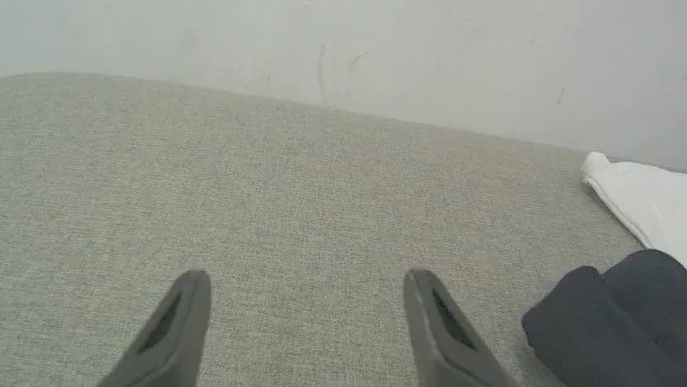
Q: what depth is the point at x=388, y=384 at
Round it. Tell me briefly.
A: Maybe 0.18 m.
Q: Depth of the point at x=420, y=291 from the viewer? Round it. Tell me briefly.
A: 0.09 m from the camera.
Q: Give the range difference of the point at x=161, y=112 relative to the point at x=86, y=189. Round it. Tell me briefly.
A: Roughly 0.09 m farther from the camera.
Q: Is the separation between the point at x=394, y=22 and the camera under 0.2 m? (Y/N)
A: N
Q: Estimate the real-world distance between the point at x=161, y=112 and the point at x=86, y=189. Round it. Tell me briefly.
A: It comes to 0.11 m.
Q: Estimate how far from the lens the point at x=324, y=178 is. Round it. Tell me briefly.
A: Maybe 0.29 m.
